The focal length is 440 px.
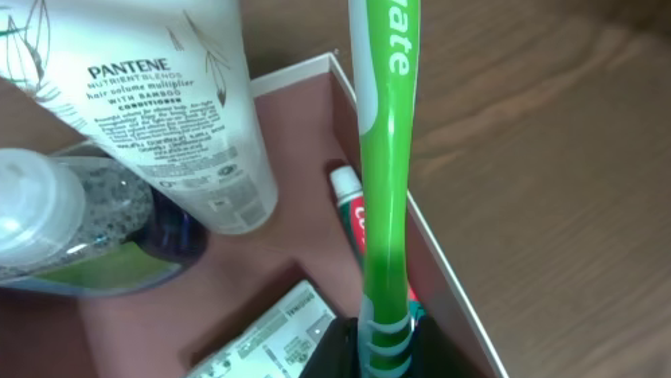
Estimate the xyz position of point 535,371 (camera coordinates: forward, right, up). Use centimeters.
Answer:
(25.8, 12.4, -11.3)

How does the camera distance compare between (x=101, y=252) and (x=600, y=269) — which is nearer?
(x=101, y=252)

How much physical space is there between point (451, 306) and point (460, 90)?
0.583 ft

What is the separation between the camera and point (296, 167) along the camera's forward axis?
299 mm

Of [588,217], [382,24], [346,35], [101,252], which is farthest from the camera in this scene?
[346,35]

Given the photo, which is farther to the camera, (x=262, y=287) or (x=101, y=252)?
(x=262, y=287)

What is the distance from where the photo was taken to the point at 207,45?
124mm

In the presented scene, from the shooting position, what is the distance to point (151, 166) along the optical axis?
0.167 meters

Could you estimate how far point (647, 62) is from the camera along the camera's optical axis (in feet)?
1.074

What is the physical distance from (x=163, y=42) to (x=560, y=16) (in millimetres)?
335

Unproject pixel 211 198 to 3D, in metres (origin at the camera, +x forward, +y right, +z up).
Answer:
(0.200, -0.055, -0.004)

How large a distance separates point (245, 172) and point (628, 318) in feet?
0.844

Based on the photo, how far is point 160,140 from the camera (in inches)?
6.08

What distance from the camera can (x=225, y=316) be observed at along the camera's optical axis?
0.271 m

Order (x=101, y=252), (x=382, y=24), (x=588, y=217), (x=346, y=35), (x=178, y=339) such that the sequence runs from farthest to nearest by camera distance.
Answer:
1. (x=346, y=35)
2. (x=588, y=217)
3. (x=178, y=339)
4. (x=101, y=252)
5. (x=382, y=24)

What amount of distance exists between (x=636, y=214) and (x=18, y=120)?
43.3 cm

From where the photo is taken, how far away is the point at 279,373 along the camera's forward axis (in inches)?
9.14

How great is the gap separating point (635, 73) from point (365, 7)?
35.5 centimetres

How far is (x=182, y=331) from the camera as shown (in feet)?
0.882

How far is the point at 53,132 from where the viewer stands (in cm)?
31.2

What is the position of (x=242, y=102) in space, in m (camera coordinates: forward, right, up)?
(0.153, -0.031, 0.030)

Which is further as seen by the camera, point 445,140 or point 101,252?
point 445,140

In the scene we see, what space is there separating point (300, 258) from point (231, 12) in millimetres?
184
